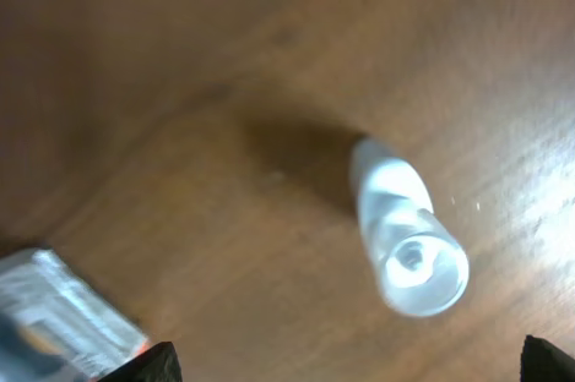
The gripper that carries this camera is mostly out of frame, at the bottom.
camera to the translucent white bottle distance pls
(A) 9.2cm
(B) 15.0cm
B
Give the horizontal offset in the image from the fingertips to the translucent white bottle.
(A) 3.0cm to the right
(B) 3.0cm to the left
A
